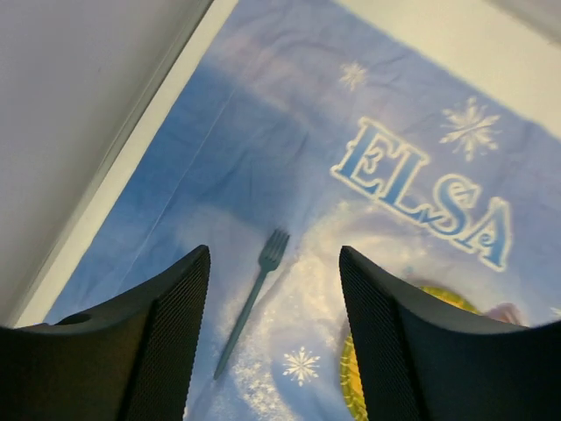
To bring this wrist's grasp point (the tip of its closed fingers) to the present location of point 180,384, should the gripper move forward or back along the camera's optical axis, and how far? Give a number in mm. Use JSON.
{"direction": "back", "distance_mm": 43}

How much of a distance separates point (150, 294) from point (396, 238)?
0.338 m

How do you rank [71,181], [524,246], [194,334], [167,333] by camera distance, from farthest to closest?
[524,246]
[71,181]
[194,334]
[167,333]

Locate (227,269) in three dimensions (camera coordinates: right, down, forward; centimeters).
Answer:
(-5.9, 6.3, 37.7)

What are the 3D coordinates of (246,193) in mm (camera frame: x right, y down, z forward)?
(-38, -21, 381)

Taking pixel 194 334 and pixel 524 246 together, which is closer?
pixel 194 334

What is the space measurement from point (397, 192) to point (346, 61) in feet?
0.527

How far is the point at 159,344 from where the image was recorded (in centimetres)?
8.8

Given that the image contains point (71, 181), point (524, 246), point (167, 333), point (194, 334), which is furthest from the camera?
point (524, 246)

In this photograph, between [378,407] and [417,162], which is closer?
[378,407]

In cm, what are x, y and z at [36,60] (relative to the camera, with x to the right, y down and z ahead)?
(-18.4, -11.4, 25.6)

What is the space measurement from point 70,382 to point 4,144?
0.296 m

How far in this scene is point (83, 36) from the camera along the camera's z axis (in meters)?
0.285

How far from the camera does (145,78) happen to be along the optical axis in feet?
1.241

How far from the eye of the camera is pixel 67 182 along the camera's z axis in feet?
1.198

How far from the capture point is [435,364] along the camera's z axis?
0.063m

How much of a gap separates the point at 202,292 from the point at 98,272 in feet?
0.946

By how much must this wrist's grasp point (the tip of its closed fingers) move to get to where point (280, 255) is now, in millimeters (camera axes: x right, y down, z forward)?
(2, 29, 229)

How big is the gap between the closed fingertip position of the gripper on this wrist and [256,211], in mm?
233

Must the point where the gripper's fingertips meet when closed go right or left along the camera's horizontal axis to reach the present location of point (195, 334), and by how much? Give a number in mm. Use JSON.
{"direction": "left", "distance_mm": 28}

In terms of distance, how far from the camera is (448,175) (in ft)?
1.299

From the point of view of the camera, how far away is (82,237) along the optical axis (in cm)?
37.1

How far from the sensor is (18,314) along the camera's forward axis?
0.366 meters

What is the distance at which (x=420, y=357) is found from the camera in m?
0.070

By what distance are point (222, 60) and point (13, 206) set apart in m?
0.257

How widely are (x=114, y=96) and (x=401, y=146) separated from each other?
1.055 feet
